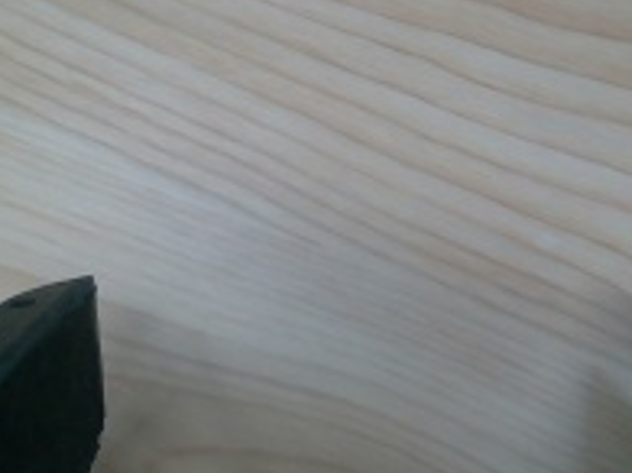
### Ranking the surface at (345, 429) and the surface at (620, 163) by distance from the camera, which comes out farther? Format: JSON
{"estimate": "surface at (620, 163)"}

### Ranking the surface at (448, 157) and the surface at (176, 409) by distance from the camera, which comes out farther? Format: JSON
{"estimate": "surface at (448, 157)"}

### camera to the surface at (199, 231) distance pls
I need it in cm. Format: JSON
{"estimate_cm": 12.2}

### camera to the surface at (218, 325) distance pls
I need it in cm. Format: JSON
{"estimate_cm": 11.3}

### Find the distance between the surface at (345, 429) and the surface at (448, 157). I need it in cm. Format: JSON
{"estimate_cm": 5.4}

